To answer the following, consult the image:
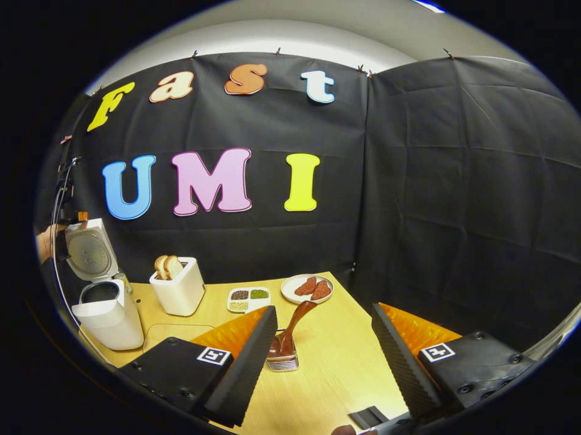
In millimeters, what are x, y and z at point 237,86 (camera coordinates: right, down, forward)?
(-310, -764, 761)

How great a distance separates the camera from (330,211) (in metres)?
0.996

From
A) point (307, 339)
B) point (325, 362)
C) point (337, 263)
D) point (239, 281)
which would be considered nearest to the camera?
point (325, 362)

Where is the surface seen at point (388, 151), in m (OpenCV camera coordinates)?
(0.497, -0.399, 0.866)

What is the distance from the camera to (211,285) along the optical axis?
766mm

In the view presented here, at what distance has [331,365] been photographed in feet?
1.081

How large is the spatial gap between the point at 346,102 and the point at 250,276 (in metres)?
1.221

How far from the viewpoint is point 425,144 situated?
0.675 metres

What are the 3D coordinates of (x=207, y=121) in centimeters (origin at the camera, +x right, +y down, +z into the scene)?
(-41.1, -50.9, 76.1)

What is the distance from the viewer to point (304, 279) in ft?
2.504

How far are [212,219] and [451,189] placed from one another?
1055mm

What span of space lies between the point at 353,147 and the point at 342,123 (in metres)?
0.173

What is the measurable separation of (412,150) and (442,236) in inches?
18.84

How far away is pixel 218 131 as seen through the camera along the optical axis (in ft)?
2.578

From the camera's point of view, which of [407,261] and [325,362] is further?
[407,261]

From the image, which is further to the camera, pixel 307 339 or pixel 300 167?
pixel 300 167

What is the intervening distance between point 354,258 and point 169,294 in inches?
38.58

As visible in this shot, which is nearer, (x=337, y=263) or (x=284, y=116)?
(x=284, y=116)

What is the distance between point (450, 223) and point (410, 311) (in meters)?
0.544

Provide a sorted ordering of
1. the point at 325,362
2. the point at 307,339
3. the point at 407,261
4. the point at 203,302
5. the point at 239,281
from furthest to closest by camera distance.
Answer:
the point at 239,281 > the point at 407,261 > the point at 203,302 > the point at 307,339 > the point at 325,362

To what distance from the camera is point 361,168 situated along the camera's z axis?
1.016 meters

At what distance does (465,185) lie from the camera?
53.0 cm

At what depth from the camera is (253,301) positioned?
63.6cm
